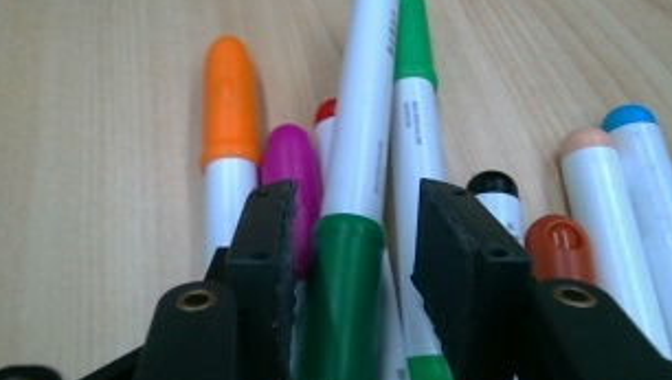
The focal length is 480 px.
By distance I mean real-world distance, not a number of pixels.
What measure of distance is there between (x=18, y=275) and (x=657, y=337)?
0.163m

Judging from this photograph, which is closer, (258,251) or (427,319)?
(258,251)

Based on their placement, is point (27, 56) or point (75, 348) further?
point (27, 56)

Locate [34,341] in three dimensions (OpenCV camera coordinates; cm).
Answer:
(-7.7, 3.9, 11.8)

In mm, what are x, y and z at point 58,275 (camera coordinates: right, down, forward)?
(-75, 23, 126)

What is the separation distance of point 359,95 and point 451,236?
0.060 m

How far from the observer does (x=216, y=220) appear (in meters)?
0.118

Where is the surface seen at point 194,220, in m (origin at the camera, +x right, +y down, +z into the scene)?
(-0.041, 0.009, 0.136)

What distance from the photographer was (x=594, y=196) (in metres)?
0.134

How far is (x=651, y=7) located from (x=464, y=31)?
3.06 inches

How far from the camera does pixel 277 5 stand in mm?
177

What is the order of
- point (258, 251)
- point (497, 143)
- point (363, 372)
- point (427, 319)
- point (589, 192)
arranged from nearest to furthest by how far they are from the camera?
point (258, 251) → point (363, 372) → point (427, 319) → point (589, 192) → point (497, 143)

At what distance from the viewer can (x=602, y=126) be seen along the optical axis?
0.517 feet

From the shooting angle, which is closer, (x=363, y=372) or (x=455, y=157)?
(x=363, y=372)

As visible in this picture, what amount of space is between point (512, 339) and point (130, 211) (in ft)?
0.354

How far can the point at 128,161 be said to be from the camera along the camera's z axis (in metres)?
0.143

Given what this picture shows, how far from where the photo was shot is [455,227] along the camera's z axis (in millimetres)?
77

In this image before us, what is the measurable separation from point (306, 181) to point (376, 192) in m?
0.022

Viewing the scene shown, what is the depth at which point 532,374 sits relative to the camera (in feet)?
0.219

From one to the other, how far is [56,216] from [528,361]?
12.6 centimetres

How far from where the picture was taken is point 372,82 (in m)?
0.130

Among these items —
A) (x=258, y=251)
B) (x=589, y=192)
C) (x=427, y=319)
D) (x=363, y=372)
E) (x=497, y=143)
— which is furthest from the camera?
(x=497, y=143)

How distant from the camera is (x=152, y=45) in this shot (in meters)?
0.165
